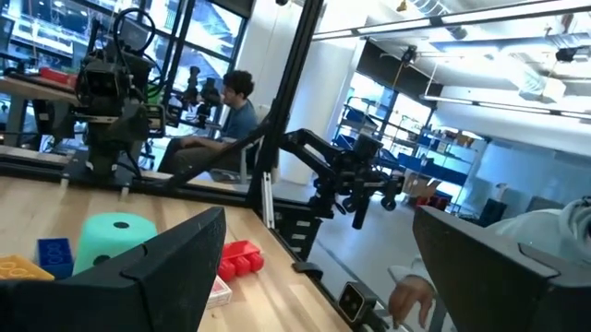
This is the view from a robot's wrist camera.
Operator: to reach the blue brick do the jaws go right?
Robot: no
Operator: Estimate how much forward motion is left before the fingertips draw even with the blue brick. (Unit: cm)
Robot: 19.9
Operator: Would you say the end effector should go up or down, in its camera view, to point directly at the blue brick?
Robot: down
